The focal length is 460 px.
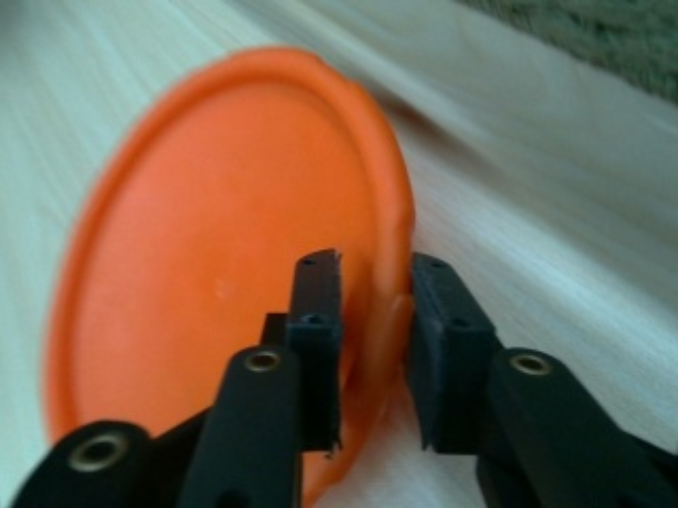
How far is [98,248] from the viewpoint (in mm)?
175

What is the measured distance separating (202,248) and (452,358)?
0.103 m

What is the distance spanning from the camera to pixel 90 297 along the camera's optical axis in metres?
0.171

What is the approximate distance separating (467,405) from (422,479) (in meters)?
0.051

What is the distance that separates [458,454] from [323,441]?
21 millimetres

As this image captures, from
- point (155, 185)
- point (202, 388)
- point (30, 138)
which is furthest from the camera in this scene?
point (30, 138)

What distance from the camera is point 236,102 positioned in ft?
0.477

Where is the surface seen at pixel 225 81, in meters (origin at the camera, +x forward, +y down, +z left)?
(0.144, -0.055, 0.036)

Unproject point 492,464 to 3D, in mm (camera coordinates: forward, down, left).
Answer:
(65, 29, -21)

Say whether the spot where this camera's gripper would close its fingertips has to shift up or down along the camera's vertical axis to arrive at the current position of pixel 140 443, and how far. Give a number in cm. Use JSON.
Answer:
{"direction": "down", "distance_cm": 1.6}

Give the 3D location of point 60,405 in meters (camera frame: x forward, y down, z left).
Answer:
(0.154, 0.052, 0.096)

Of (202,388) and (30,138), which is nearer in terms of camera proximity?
(202,388)

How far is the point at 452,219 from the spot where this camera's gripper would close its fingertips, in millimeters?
34

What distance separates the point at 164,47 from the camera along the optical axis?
0.220 meters

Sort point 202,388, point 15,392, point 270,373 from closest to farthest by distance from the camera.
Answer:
1. point 270,373
2. point 202,388
3. point 15,392

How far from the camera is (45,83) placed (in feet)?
0.874

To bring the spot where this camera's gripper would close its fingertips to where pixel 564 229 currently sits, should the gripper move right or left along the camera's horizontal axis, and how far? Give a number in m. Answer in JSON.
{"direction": "right", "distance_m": 0.050}

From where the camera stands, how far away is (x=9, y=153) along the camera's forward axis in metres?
0.259

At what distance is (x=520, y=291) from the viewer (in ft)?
0.374

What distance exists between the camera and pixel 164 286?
0.510 feet

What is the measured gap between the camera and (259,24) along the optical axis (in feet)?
0.631

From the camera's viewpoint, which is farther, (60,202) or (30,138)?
(30,138)

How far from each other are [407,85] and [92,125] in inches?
6.58

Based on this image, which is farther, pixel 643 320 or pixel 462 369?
pixel 643 320

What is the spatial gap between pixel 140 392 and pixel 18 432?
83 mm

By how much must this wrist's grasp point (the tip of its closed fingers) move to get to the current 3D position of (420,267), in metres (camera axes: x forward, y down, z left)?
(-0.025, -0.004, -0.010)
